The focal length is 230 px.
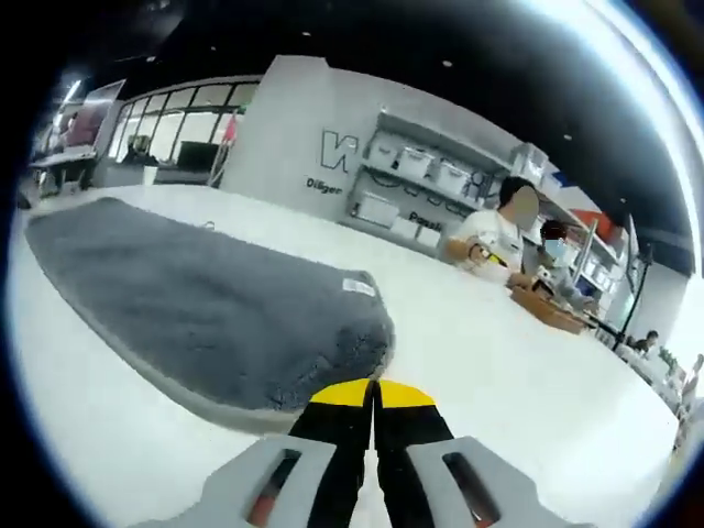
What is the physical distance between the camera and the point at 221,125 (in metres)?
2.754

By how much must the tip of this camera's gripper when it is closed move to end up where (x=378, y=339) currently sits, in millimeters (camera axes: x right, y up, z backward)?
(4, -13, -110)

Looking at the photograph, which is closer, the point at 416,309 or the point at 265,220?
the point at 416,309

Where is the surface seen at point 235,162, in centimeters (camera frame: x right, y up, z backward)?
(-164.4, 143.0, -240.7)

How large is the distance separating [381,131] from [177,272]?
2.751m

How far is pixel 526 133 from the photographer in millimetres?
2115

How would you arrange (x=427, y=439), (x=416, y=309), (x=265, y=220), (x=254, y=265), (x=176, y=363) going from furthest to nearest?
(x=265, y=220) > (x=416, y=309) > (x=254, y=265) > (x=176, y=363) > (x=427, y=439)

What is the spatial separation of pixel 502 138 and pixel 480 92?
744 mm

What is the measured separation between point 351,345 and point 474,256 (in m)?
1.006

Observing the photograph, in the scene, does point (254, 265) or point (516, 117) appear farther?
point (516, 117)

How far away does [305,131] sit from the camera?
239.0cm

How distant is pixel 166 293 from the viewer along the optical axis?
0.164m

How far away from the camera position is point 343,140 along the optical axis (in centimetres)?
245.0

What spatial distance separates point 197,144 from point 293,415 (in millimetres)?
4213

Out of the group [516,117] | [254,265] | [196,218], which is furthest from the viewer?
[516,117]

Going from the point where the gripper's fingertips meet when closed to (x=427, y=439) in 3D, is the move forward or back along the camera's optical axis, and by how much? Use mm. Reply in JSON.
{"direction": "back", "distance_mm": 62}

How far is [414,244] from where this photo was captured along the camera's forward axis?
2.249 meters

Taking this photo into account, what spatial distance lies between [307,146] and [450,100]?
193.2 cm

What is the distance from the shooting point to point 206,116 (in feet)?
8.709

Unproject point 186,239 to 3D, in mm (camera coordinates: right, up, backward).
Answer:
(-285, 55, -290)

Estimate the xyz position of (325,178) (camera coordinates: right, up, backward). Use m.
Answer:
(-0.467, 1.134, -2.591)

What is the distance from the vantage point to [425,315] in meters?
0.368

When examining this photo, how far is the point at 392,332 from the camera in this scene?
261mm

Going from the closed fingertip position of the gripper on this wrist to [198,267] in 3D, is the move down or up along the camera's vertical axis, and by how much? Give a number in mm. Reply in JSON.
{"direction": "up", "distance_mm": 63}

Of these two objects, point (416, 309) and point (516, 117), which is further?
point (516, 117)

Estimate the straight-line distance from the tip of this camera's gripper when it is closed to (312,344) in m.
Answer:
0.088

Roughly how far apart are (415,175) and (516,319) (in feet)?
5.713
